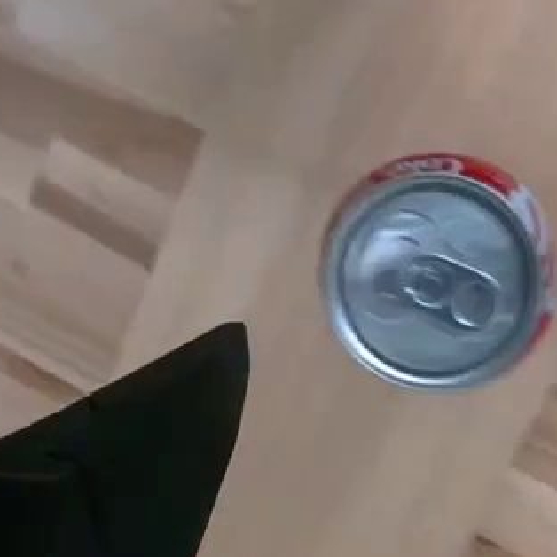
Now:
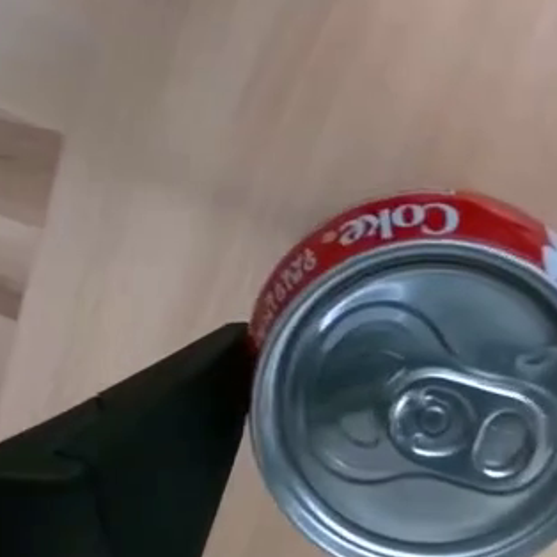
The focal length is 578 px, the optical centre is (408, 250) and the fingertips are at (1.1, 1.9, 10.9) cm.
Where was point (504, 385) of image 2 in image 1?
[478, 267]
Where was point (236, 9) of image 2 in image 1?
[342, 41]
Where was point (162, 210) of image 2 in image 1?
[270, 190]
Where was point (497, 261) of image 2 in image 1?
[481, 191]
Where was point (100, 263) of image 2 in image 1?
[222, 226]
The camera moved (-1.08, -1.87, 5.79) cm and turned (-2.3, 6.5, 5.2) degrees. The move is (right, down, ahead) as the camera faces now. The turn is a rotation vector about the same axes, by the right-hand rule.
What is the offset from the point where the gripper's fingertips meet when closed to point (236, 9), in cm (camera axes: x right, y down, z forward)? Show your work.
In image 1: (342, 41)
Lens distortion: small, but the parallax is too slight for a reliable depth
Depth: about 19.2 cm
Right of the camera = (x - centre x) * depth / focal length = (236 - 408) * 19.2 / 578 = -5.7 cm
Down from the camera = (y - centre y) * depth / focal length = (9 - 250) * 19.2 / 578 = -8.0 cm
Offset = (right, down, depth) - fingertips = (-5.7, -8.0, 19.2) - (1.1, 1.9, 10.9) = (-6.8, -9.9, 8.3) cm
Would closing now pinch that exact spot? no
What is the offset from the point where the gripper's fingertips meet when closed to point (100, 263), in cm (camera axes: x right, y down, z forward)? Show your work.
In image 1: (222, 226)
Lens distortion: small
With the camera's turn undone = (222, 226) rotated by (2.3, -6.5, -5.2) degrees = (144, 222)
Parallax in x = 144 - 100 = 44 px
Pixels from centre = 144 - 408 = -264 px
Depth = (focal length * move right - pixels from centre * move ahead) / parallax = (578 * (-1.08) - (-264) * 5.79) / 44 = (-624.24 - (-1528.56)) / 44 = 904.32 / 44 = 20.6 cm
Right of the camera = (x - centre x) * depth / focal length = (100 - 408) * 20.6 / 578 = -11.0 cm
Down from the camera = (y - centre y) * depth / focal length = (263 - 250) * 20.6 / 578 = 0.5 cm
Offset = (right, down, depth) - fingertips = (-11.0, 0.5, 20.6) - (1.1, 1.9, 10.9) = (-12.1, -1.4, 9.7) cm
Would closing now pinch that exact spot? no
